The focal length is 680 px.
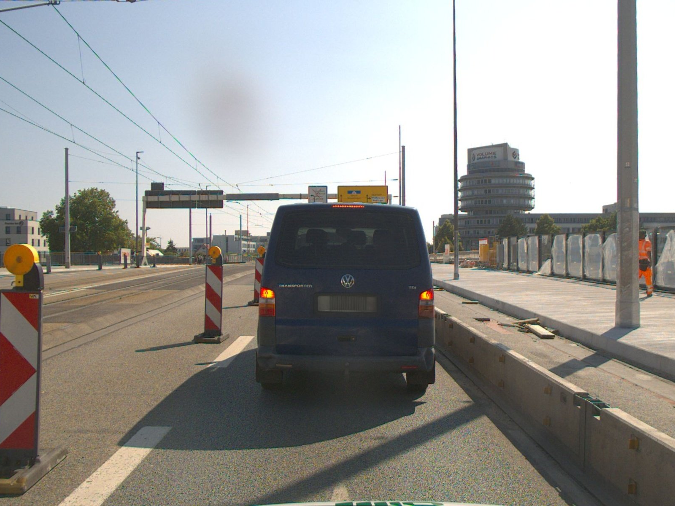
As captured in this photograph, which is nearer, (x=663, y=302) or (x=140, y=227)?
(x=663, y=302)

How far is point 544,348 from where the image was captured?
1074cm

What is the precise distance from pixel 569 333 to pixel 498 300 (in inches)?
232

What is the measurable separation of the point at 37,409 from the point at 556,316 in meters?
11.4

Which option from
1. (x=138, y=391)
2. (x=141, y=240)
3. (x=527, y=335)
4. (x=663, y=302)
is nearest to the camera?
(x=138, y=391)

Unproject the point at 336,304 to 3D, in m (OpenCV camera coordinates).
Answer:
(-0.01, 0.49, 6.72)

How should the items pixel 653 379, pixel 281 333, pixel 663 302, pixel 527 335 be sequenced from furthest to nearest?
1. pixel 663 302
2. pixel 527 335
3. pixel 653 379
4. pixel 281 333

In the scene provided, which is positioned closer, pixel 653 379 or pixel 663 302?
pixel 653 379

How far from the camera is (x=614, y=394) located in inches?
293

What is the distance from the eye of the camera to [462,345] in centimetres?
935

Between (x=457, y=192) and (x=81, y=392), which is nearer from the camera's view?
(x=81, y=392)

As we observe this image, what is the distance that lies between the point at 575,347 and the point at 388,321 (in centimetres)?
604

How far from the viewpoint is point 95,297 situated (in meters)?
17.9

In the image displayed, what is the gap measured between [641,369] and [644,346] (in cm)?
49

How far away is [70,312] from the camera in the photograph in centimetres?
1411

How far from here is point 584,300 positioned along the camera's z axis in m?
17.2

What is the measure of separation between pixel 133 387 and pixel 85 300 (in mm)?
10491

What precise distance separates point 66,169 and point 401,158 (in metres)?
28.5

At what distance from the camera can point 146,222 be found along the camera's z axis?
7975 cm

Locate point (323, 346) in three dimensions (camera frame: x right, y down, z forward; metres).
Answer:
(-0.14, 0.86, 6.63)

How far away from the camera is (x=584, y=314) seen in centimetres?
1406

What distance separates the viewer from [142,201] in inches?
3125

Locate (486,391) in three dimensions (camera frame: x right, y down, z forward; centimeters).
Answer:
(161, 144, 736)
